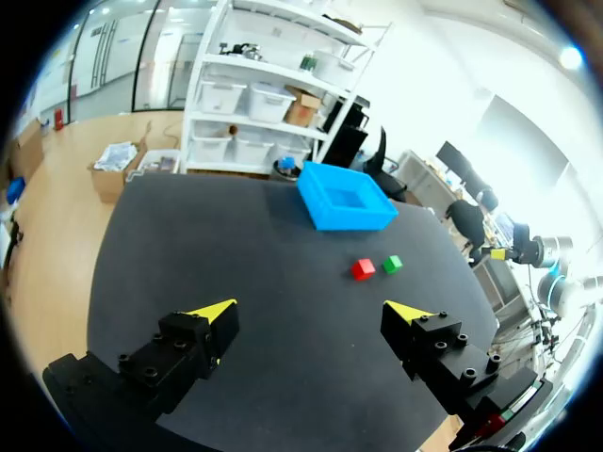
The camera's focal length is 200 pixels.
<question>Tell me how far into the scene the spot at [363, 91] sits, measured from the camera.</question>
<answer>1.74 meters</answer>
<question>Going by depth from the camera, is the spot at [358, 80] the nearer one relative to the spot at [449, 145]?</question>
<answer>yes</answer>
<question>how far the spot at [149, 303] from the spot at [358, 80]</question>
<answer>1.64 meters</answer>
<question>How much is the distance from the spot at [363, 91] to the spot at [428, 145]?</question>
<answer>1.50 meters</answer>
